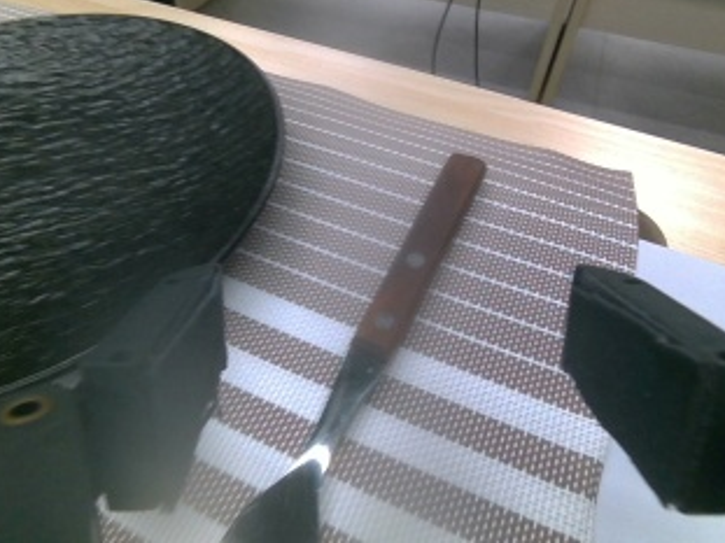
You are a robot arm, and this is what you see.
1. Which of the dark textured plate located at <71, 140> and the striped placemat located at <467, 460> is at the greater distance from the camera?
the dark textured plate
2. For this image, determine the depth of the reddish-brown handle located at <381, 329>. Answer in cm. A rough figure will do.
approx. 16 cm
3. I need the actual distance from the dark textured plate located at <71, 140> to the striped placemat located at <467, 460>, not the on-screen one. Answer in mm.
approx. 196 mm
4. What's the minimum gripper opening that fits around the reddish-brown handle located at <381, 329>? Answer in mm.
approx. 14 mm
